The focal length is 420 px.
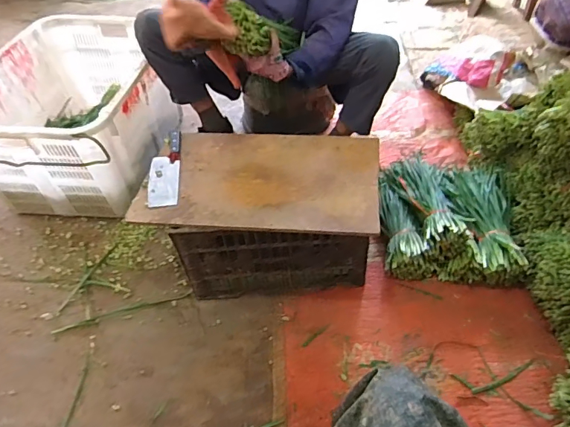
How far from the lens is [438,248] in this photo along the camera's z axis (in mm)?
1115

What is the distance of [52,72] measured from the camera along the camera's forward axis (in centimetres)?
161.0

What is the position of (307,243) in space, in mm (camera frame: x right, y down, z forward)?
(59, 74, 1032)

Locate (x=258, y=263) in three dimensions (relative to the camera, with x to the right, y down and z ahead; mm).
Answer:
(-63, 128, 1092)

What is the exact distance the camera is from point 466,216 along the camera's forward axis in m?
1.159

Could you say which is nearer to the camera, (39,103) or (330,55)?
(330,55)

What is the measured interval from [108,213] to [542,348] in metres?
1.304

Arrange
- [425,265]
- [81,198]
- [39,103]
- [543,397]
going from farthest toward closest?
[39,103]
[81,198]
[425,265]
[543,397]

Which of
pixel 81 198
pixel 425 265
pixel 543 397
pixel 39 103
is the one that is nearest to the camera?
pixel 543 397

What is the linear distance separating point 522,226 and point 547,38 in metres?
1.190

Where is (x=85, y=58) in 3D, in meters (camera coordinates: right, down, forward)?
(-0.736, -0.579, 1.686)

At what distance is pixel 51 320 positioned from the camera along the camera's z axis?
1.170m

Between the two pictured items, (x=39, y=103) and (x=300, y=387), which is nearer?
(x=300, y=387)

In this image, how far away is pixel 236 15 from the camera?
1.011 metres

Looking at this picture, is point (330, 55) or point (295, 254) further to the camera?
point (330, 55)

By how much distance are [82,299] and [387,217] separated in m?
0.885

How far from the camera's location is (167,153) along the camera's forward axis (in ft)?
3.716

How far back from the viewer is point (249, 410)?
96.4cm

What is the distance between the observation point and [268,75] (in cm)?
113.7

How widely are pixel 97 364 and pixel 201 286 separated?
0.304m

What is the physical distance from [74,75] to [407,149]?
126.5 centimetres

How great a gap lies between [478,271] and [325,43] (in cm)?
76.8

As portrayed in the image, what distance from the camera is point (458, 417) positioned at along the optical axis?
0.562 m
